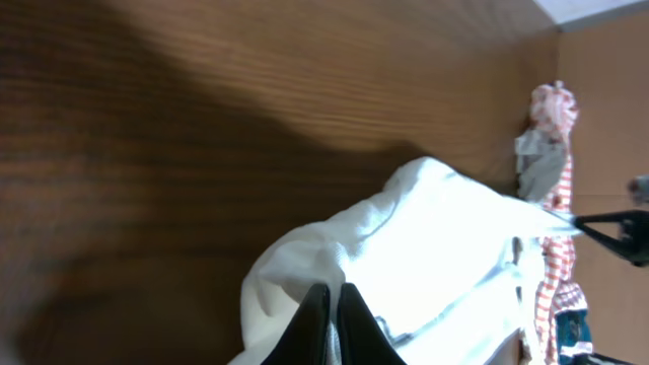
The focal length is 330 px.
Depth reading at pixel [289, 161]? 24 cm.
Estimate how far from the lens pixel [303, 39] is. 24 cm.
Give me the range from the camera to pixel [45, 271]. 14 cm.
Judging by depth only, is pixel [263, 79] nearer to the viewer than pixel [62, 330]? No.
Pixel [303, 39] and pixel [62, 330]: distance? 22 cm.
